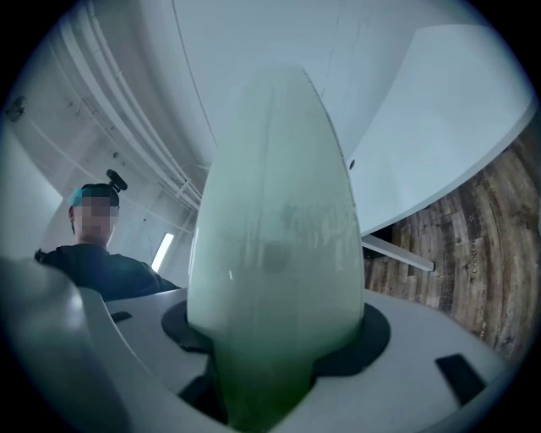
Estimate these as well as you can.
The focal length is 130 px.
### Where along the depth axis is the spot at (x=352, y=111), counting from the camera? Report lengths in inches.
Looks like 23.5 in.

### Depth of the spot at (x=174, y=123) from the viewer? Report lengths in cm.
Around 118.4 cm.

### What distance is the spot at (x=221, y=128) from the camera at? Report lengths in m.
About 1.101 m.

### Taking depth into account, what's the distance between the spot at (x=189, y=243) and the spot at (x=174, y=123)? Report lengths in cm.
Straight line: 275.4 cm.

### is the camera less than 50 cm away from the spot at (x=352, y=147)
no

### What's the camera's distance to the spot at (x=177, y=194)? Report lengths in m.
I'd say 1.702 m.

